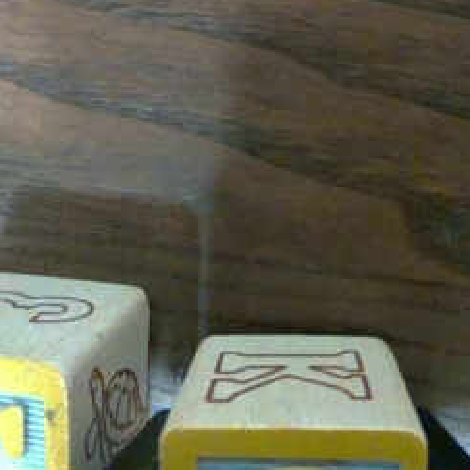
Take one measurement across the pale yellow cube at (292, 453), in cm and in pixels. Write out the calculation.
Physical span ~ 2.9 cm
Edges: (160, 453), (426, 453)
Apparent span = 426 - 160 = 266 px
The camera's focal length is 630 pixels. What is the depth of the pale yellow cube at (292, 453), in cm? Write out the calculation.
Distance from the camera = focal length * physical span / apparent span = 630 * 2.9 / 266 = 6.9 cm
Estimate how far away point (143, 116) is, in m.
0.096
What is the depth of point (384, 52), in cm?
9.0
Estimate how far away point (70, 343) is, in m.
0.079
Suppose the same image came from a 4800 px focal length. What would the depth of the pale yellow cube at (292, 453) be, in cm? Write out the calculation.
Distance from the camera = focal length * physical span / apparent span = 4800 * 2.9 / 266 = 52.3 cm
